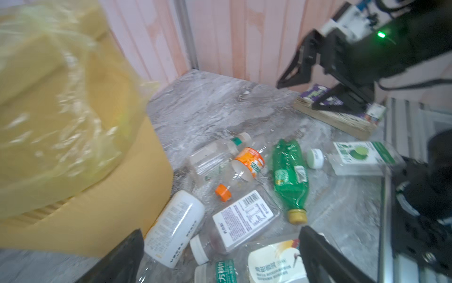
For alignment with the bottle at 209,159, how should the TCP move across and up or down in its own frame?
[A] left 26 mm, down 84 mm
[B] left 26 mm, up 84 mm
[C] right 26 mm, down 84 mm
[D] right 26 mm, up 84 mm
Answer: [A] left 26 mm, down 84 mm
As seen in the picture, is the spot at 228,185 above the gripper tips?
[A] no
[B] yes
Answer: [B] yes
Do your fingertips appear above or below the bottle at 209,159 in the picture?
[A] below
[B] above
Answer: [A] below
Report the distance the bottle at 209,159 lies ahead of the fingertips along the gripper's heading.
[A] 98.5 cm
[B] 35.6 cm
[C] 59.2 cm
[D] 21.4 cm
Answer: [D] 21.4 cm
